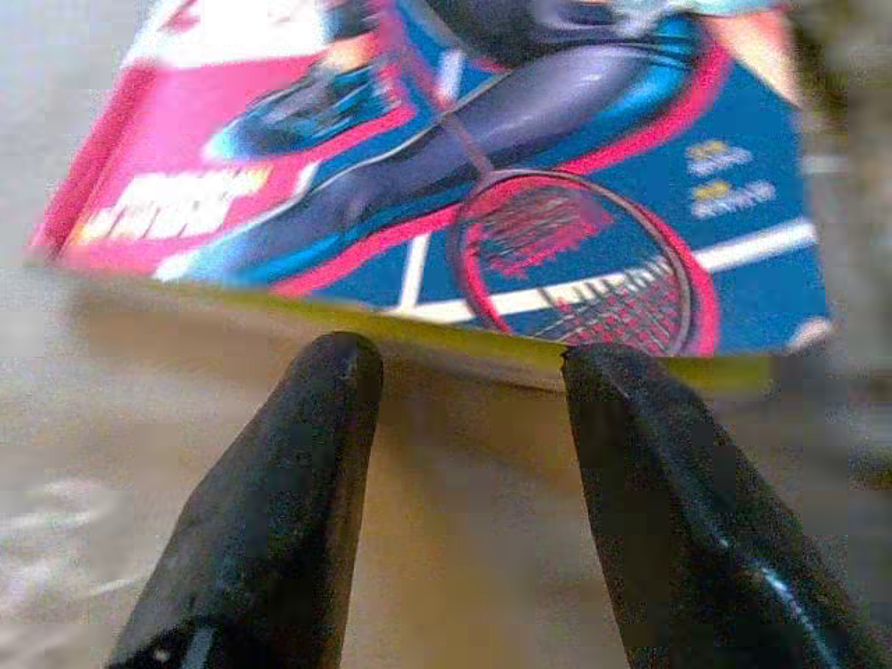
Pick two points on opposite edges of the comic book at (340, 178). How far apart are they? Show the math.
True size ≈ 15.3 cm
Edges: (67, 178), (800, 178)
Size in pixels = 800 − 67 = 733 px
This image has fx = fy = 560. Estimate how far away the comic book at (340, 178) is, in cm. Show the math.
Depth = focal length × true size / size in pixels = 560 × 15.3 / 733 = 11.7 cm
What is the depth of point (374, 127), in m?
0.12
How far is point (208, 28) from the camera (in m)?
0.14
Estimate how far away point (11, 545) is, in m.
0.10
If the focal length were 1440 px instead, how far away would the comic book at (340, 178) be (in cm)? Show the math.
Depth = focal length × true size / size in pixels = 1440 × 15.3 / 733 = 30.1 cm
